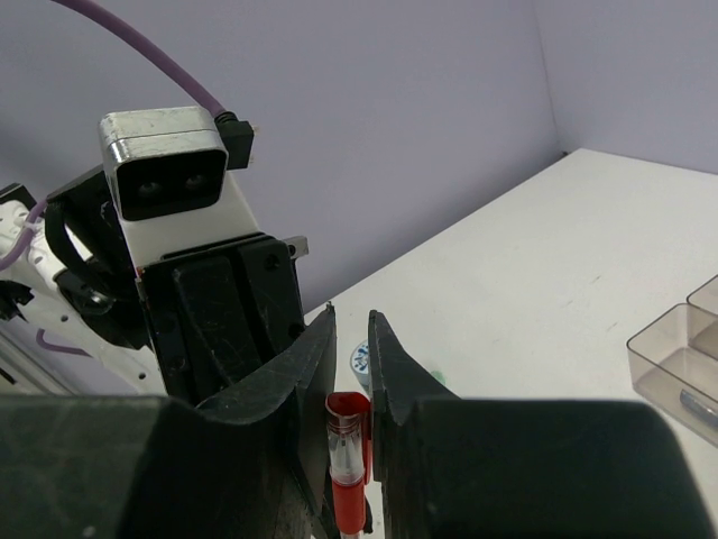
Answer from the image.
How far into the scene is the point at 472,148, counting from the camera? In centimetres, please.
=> approximately 83.8 cm
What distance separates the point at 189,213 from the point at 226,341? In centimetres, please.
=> approximately 6.1 cm
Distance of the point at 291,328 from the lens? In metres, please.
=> approximately 0.198 m
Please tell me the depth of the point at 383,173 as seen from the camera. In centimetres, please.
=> approximately 78.5 cm
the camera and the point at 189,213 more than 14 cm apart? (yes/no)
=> yes
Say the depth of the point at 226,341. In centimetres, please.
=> approximately 17.9 cm
